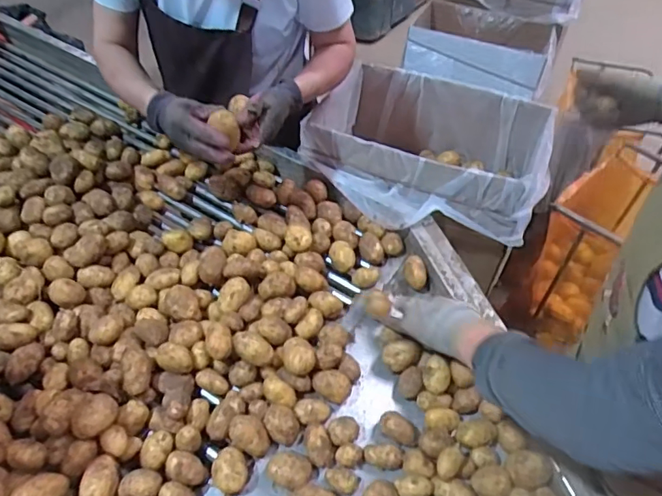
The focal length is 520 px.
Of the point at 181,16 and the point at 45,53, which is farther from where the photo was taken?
the point at 45,53

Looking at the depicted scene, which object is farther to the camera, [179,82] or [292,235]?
[179,82]

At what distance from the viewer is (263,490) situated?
2.100 ft

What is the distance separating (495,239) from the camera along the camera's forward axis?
951 millimetres

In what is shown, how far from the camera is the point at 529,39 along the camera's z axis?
5.051 ft

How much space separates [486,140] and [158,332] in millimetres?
788

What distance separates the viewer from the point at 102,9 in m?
0.863

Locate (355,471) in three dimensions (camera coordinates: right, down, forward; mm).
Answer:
(31, 285, 664)

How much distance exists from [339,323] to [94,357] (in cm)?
35.0

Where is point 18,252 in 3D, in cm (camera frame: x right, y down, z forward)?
(-47.1, 0.6, 78.7)

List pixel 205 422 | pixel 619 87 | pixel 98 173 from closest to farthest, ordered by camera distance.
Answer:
1. pixel 205 422
2. pixel 619 87
3. pixel 98 173

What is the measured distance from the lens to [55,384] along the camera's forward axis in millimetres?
683

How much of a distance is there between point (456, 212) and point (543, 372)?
0.460m

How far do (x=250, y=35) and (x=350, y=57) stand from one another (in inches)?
7.40

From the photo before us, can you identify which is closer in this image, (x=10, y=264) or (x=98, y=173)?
(x=10, y=264)

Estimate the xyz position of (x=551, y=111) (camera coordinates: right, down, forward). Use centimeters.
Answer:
(43.0, -26.7, 101.9)

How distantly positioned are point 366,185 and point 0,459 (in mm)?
666

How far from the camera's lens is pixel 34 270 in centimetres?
78.3

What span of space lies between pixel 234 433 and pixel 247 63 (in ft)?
1.945

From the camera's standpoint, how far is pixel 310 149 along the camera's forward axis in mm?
986

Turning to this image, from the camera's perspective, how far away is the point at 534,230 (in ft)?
5.221

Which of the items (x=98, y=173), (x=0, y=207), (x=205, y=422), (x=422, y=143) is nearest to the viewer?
(x=205, y=422)

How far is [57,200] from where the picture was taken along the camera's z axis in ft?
2.757
